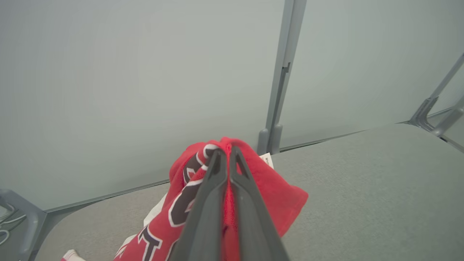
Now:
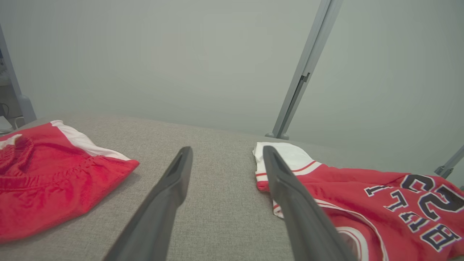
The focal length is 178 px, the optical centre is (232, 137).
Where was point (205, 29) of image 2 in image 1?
[163, 59]
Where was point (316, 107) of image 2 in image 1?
[303, 90]
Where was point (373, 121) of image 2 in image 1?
[360, 83]
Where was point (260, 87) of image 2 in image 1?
[243, 94]
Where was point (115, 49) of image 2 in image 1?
[70, 116]
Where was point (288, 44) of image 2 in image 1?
[261, 42]
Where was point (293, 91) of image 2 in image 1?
[277, 85]
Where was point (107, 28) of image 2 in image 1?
[50, 98]
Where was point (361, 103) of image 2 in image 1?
[347, 71]
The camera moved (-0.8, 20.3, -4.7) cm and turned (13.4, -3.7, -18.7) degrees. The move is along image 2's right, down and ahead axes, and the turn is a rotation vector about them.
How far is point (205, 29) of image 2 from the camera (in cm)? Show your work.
Same point in image 1: (163, 59)
Lens distortion: small
Without the rotation = (163, 59) rotated by (-13.4, 3.7, 18.7) degrees = (200, 91)
Shift in y = 91 - 29 = 62 px
Pixels from centre = 91 - 137 = -46 px
Depth = (focal length * move down - pixels from centre * move ahead) / shift = (178 * 20.3 - (-46) * (-4.7)) / 62 = (3613.4 - 216.2) / 62 = 3397.2 / 62 = 54.8 cm
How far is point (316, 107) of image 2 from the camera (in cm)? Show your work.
Same point in image 1: (303, 90)
Lens distortion: small
Without the rotation = (303, 90) rotated by (-13.4, 3.7, 18.7) degrees = (320, 158)
Shift in y = 158 - 107 = 51 px
Pixels from centre = 158 - 137 = 21 px
Depth = (focal length * move down - pixels from centre * move ahead) / shift = (178 * 20.3 - 21 * (-4.7)) / 51 = (3613.4 - (-98.7)) / 51 = 3712.1 / 51 = 72.8 cm
